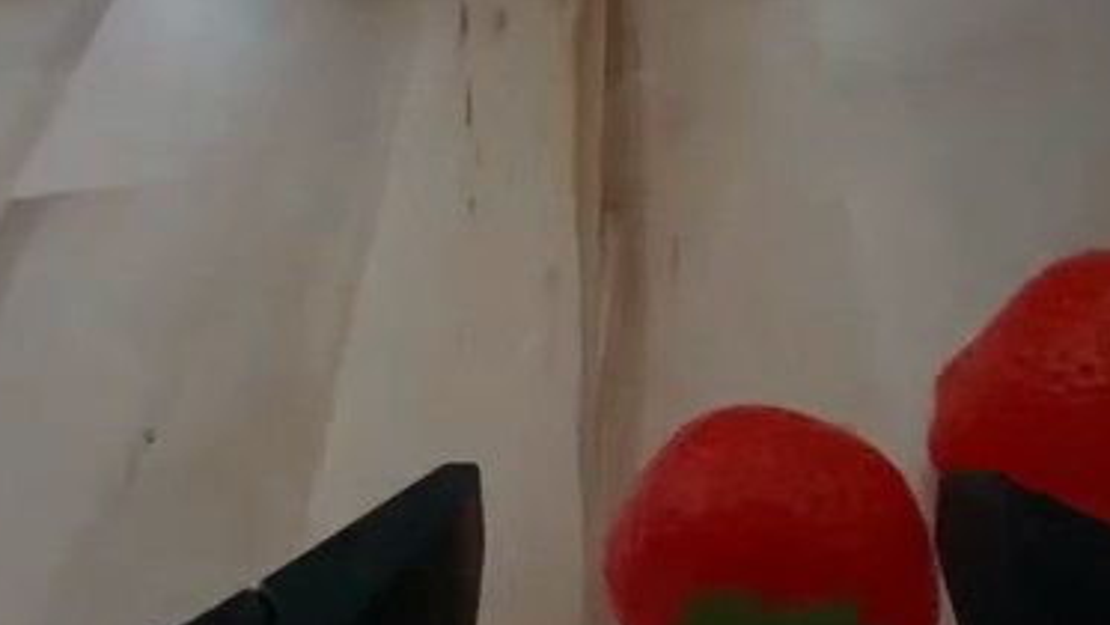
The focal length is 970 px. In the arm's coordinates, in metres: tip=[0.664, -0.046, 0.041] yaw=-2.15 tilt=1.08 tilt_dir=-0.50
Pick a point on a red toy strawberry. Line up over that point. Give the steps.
Red toy strawberry: pixel (769, 543)
Going straight down, the gripper lands at: (714, 516)
Gap right in the picture ≈ 0.006 m
Gap up in the picture ≈ -0.003 m
Picture right, in the arm's axes = (cos(yaw), sin(yaw)) = (cos(-2.15), sin(-2.15)) = (-0.547, -0.837)
Picture up, in the arm's axes = (-sin(yaw), cos(yaw)) = (0.837, -0.547)
Move = gap right × picture right + gap up × picture up = 0.006 × (-0.547, -0.837) + (-0.003) × (0.837, -0.547) = (-0.006, -0.003) m
Target = tip + move = (0.664, -0.046) + (-0.006, -0.003) = (0.658, -0.049) m
Length of the move = √((-0.006)² + (-0.003)²) = 0.007 m
Already lined up (within 0.02 m)? 0.007 < 0.02, so yes
